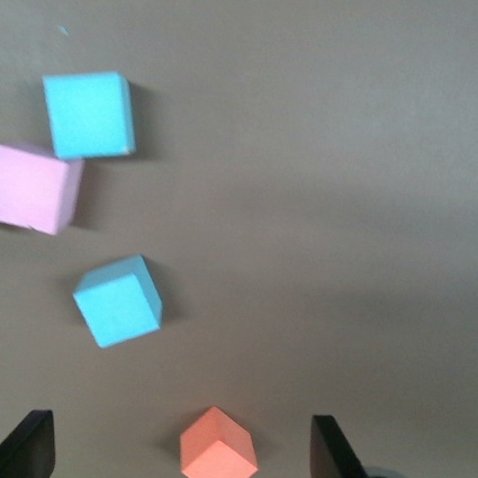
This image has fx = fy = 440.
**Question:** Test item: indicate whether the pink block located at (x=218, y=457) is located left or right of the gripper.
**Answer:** right

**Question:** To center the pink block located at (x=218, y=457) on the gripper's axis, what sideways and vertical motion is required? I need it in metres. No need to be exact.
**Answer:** 0.02 m right, 0.17 m down

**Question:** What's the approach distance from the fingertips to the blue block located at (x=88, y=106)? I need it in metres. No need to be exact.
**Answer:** 0.20 m

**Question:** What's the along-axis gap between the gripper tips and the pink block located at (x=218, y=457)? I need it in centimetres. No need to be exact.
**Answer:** 29 cm

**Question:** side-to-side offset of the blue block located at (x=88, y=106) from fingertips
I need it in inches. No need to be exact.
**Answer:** 3 in left

